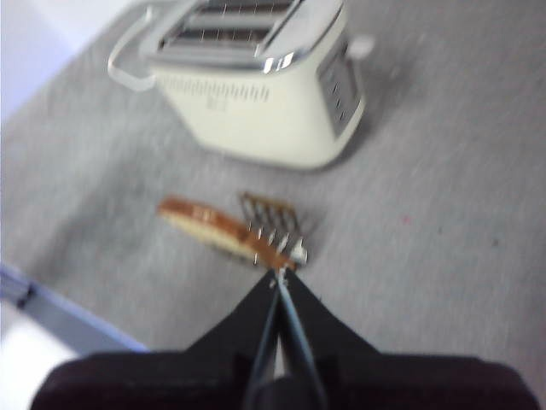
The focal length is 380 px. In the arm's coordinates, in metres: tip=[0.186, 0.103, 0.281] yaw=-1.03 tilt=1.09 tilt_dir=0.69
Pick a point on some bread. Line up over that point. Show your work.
Bread: at (209, 225)
Going straight down, the gripper lands: below the picture
Offset right in the picture ≈ -0.100 m
Offset up in the picture ≈ 0.144 m
Picture right, in the arm's axes = (cos(yaw), sin(yaw)) = (cos(-1.03), sin(-1.03)) = (0.515, -0.857)
Picture up, in the arm's axes = (-sin(yaw), cos(yaw)) = (0.857, 0.515)
Move = offset right × picture right + offset up × picture up = -0.100 × (0.515, -0.857) + 0.144 × (0.857, 0.515) = (0.072, 0.160) m
Target = tip + move = (0.186, 0.103) + (0.072, 0.160) = (0.258, 0.263) m
Distance to move = √(0.072² + 0.160²) = 0.175 m
Lined up before the move (within 0.02 m)? 0.175 ≥ 0.02, so no
